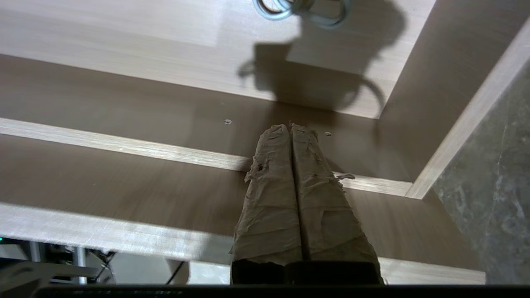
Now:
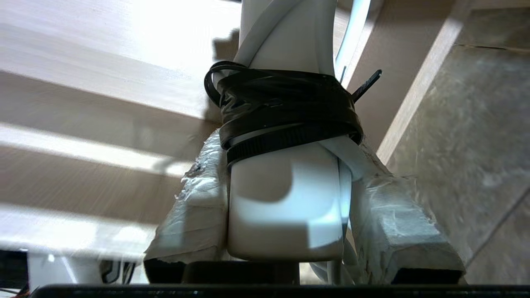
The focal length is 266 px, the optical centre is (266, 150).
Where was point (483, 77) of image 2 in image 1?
out of view
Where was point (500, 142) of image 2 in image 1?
out of view
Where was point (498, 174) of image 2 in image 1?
out of view
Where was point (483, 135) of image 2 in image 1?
out of view
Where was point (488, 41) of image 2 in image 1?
out of view
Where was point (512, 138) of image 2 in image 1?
out of view
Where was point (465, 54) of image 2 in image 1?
out of view
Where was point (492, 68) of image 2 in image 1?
out of view
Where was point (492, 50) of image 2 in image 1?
out of view
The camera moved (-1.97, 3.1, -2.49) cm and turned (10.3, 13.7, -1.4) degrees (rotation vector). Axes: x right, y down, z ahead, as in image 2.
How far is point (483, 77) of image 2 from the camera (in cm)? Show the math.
Match in image 1: out of view, so can't triangulate
Depth by eye ≈ 30.0 cm
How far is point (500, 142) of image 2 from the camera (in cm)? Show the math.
Match in image 1: out of view, so can't triangulate
Depth by eye ≈ 27.3 cm
